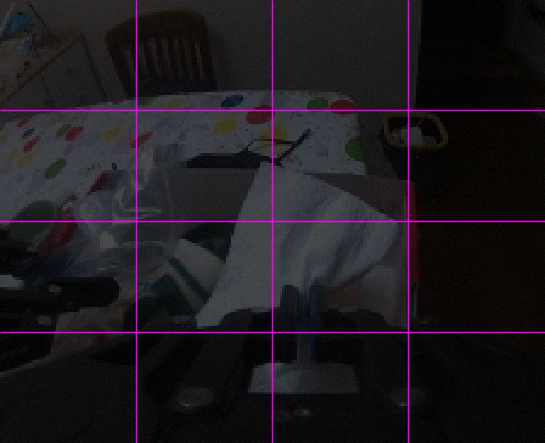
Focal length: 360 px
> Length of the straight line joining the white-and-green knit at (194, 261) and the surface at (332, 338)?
~15.0 cm
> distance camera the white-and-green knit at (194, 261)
Approximately 23.5 cm.
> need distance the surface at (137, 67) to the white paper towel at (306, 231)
I get 132.8 cm.
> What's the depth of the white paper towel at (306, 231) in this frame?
About 17.2 cm from the camera.
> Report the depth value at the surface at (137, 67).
About 123.4 cm.
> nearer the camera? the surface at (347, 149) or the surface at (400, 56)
The surface at (347, 149) is the nearer one.
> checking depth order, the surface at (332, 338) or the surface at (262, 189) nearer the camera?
The surface at (332, 338) is the nearer one.
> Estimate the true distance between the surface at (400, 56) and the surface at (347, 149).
Around 89.9 cm.
